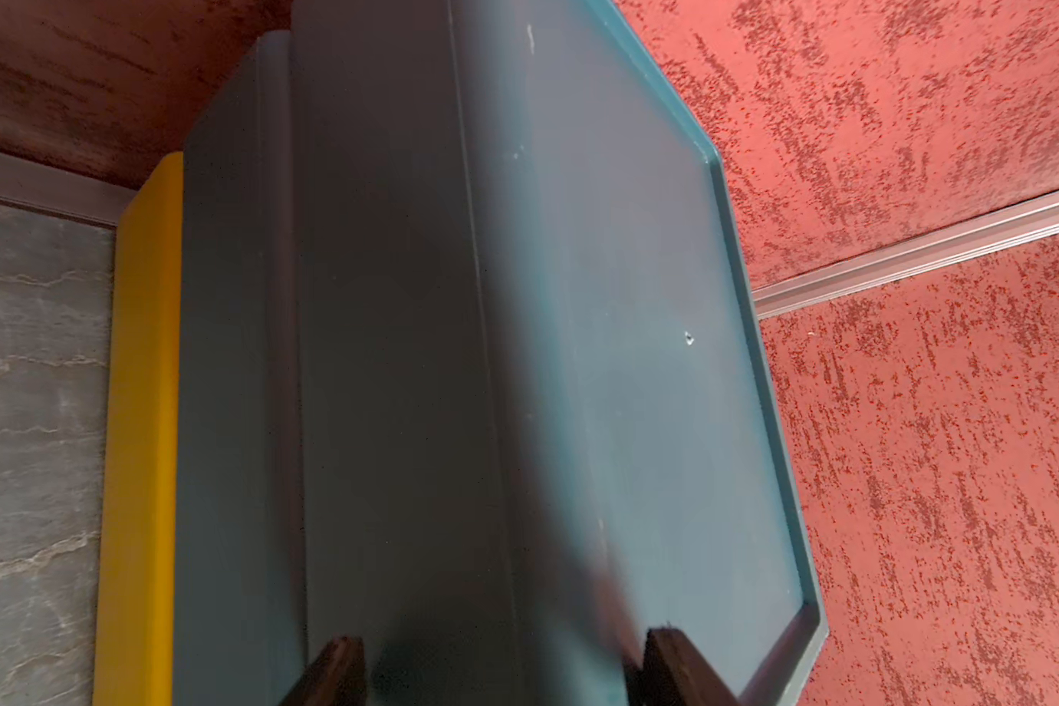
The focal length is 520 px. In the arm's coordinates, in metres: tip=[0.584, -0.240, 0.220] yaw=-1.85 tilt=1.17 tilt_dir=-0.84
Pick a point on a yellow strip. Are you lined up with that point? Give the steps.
Yellow strip: at (129, 689)
Spot straight below the gripper: (505, 657)
Offset right in the picture ≈ -0.010 m
Offset up in the picture ≈ -0.013 m
Picture right, in the arm's axes = (cos(yaw), sin(yaw)) = (cos(-1.85), sin(-1.85)) = (-0.276, -0.961)
Picture up, in the arm's axes = (-sin(yaw), cos(yaw)) = (0.961, -0.276)
Move = offset right · picture right + offset up · picture up = -0.010 · (-0.276, -0.961) + (-0.013) · (0.961, -0.276) = (-0.010, 0.013) m
Target = tip + move = (0.584, -0.240) + (-0.010, 0.013) = (0.574, -0.227) m
Distance to move = √((-0.010)² + 0.013²) = 0.016 m
Lined up (within 0.02 m)? 0.016 < 0.02, so yes
